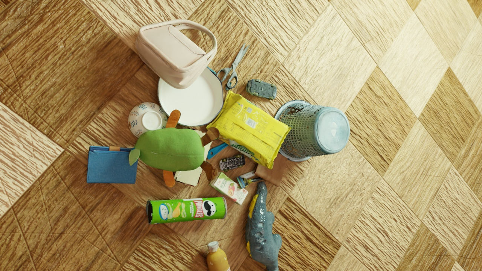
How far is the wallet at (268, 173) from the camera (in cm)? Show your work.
Opposite edges: (279, 153), (265, 180)
Real span across the view ≈ 10.4 cm
Span in the image = √((279 − 265)² + (180 − 153)²) = 30 px
Focal length ≈ 350 px
Depth = focal length × real span ÷ span in the image = 350 × 10.4 ÷ 30 = 121.3 cm
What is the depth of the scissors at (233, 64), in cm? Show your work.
Opposite edges: (246, 46), (217, 76)
Real span across the view ≈ 13.7 cm
Span in the image = √((246 − 217)² + (76 − 46)²) = 42 px
Depth = focal length × real span ÷ span in the image = 350 × 13.7 ÷ 42 = 114.2 cm
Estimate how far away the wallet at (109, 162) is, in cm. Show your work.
Opposite edges: (87, 164), (137, 164)
Real span across the view ≈ 14.0 cm
Span in the image = 137 − 87 = 50 px
Depth = focal length × real span ÷ span in the image = 350 × 14.0 ÷ 50 = 98.0 cm
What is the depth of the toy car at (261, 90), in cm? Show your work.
Opposite edges: (246, 84), (276, 92)
Real span across the view ≈ 10.5 cm
Span in the image = √((276 − 246)² + (92 − 84)²) = 31 px
Depth = focal length × real span ÷ span in the image = 350 × 10.5 ÷ 31 = 118.5 cm
